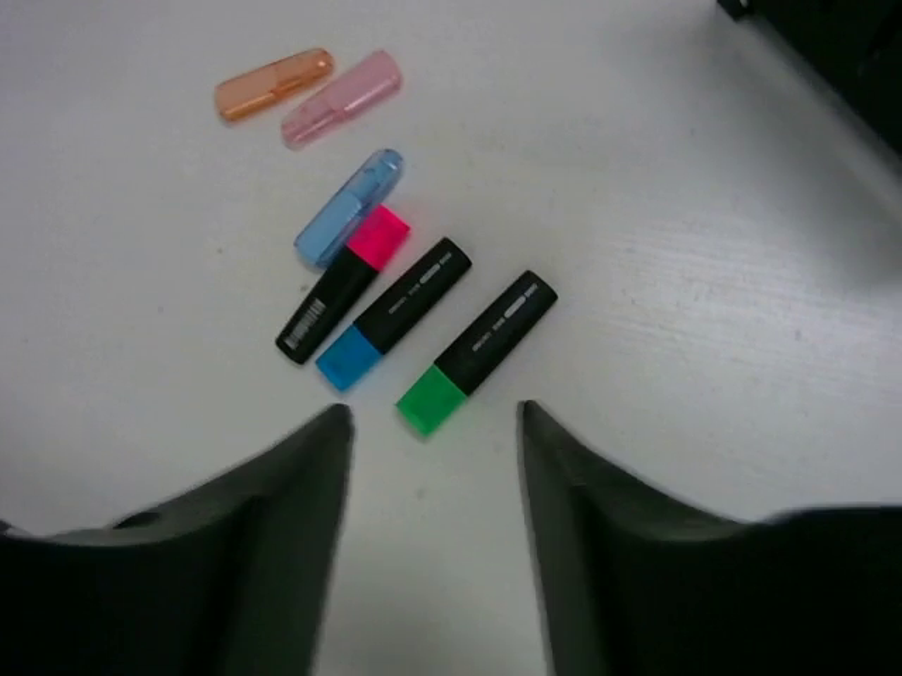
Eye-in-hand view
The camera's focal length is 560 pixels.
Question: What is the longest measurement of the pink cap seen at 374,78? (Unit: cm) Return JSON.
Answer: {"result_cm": 8.7}

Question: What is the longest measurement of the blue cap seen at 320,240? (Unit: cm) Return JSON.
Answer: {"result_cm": 8.5}

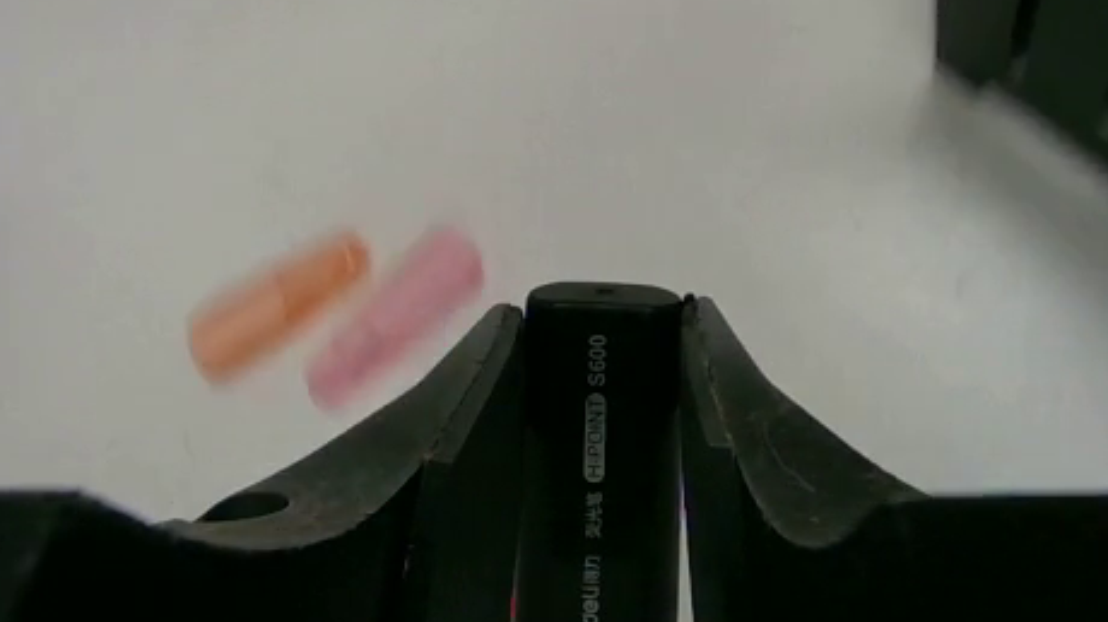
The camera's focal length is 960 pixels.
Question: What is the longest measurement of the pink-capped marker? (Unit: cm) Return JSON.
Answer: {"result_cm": 8.7}

